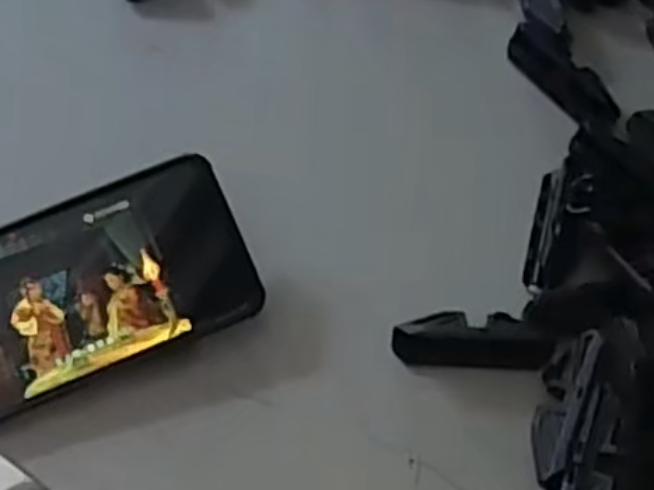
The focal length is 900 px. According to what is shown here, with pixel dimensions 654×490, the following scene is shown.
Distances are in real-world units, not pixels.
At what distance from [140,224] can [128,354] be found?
0.193 ft

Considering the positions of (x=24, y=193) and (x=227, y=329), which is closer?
(x=227, y=329)

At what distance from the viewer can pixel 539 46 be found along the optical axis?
1.593 feet

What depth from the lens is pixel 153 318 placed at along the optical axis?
0.40 meters

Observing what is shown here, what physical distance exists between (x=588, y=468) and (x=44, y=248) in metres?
0.26

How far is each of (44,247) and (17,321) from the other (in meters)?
0.04

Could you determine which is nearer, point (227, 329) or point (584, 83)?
point (227, 329)

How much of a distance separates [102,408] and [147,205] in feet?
0.31

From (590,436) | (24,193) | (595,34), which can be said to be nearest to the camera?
(590,436)

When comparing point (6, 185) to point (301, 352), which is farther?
point (6, 185)

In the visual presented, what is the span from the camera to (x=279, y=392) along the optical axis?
1.337 ft

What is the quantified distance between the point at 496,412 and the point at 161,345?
0.15 metres

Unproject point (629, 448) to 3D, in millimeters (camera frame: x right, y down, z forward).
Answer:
(128, 86, 378)

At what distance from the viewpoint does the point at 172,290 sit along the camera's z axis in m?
0.41

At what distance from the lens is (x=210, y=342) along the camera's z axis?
408mm

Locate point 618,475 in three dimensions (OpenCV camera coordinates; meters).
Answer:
(0.122, 0.097, 0.374)

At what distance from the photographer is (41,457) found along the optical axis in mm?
392

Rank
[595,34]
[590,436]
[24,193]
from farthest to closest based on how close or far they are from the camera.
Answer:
[595,34] > [24,193] > [590,436]

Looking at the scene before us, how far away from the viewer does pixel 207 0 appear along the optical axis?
51.3cm

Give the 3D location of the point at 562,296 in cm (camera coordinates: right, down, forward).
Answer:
(11.2, 2.4, 42.7)

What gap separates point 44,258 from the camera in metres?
0.40

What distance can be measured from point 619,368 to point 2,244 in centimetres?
28.0

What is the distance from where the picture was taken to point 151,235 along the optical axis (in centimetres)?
40.7
